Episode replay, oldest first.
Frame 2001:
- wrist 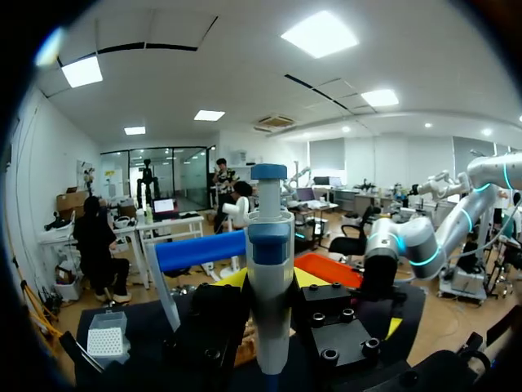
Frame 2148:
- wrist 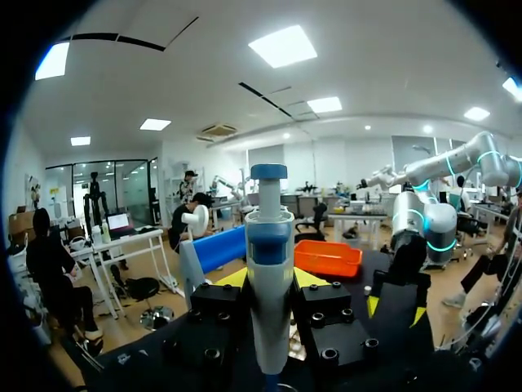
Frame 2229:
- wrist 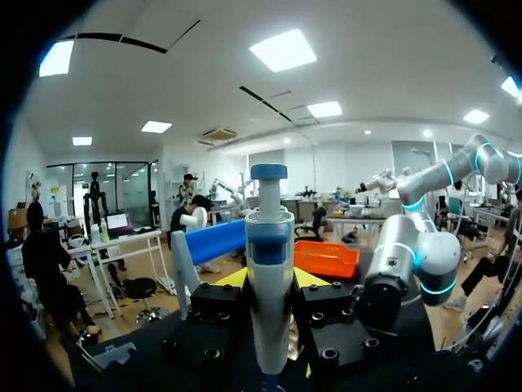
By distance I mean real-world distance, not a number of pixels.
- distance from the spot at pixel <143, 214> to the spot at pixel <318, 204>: 5.48 m
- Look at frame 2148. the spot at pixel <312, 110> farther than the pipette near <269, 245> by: 3.07 m
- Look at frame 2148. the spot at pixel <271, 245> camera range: 0.07 m
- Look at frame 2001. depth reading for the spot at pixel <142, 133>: 3.50 m
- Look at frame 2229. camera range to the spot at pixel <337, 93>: 2.23 m
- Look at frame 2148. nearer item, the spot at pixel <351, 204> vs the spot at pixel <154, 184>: The spot at pixel <351, 204>
